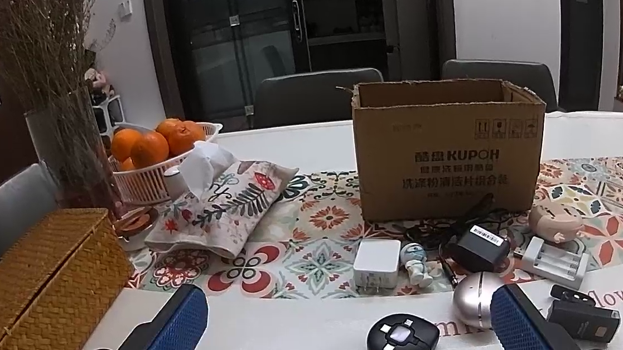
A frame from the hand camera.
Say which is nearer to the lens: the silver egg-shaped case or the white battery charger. the silver egg-shaped case
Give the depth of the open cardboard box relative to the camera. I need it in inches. approx. 14.8 inches
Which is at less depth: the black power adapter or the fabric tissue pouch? the black power adapter
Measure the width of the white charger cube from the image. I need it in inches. approx. 1.8 inches
